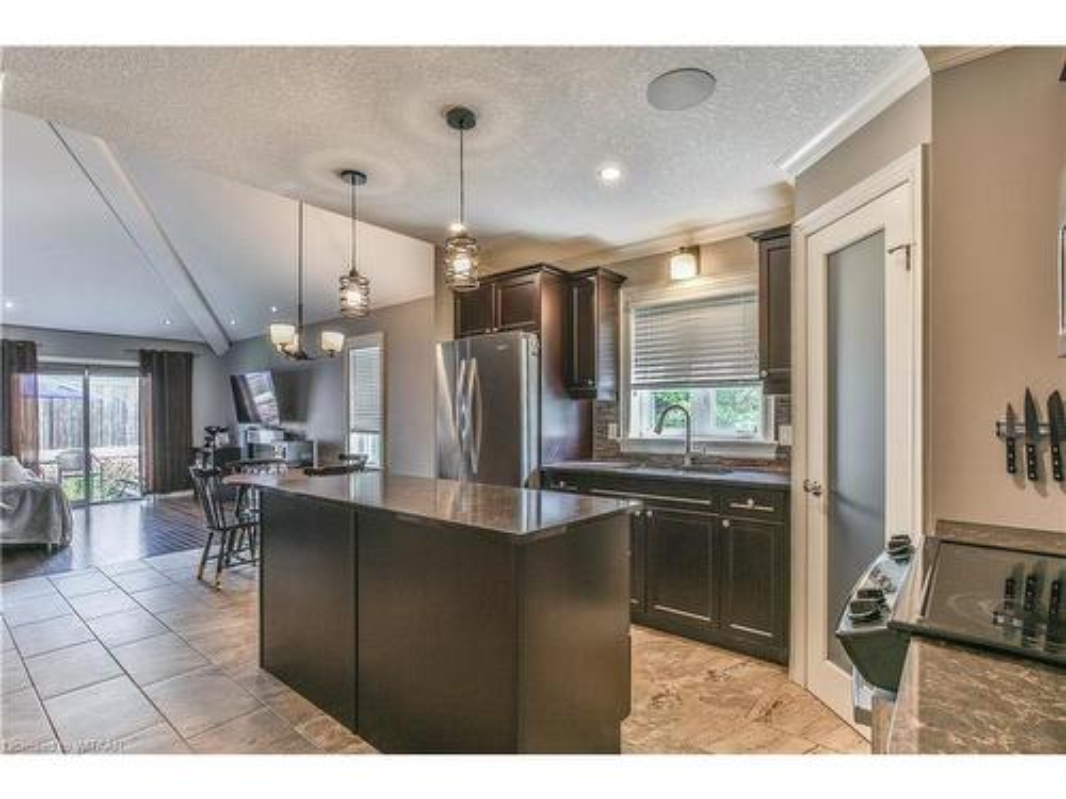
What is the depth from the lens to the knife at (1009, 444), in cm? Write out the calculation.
Edge pixels: (1008, 403), (1011, 475)
Physical span across the line of sight ≈ 22.8 cm
Span in pixels = sqrt((1011 - 1008)^2 + (475 - 403)^2) = 72 px
Focal length ≈ 550 px
Distance = focal length * physical span / span in pixels = 550 * 22.8 / 72 = 174.2 cm
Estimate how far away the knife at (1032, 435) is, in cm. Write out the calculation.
Edge pixels: (1030, 389), (1031, 481)
Physical span across the line of sight ≈ 28.1 cm
Span in pixels = sqrt((1031 - 1030)^2 + (481 - 389)^2) = 92 px
Distance = focal length * physical span / span in pixels = 550 * 28.1 / 92 = 168.0 cm
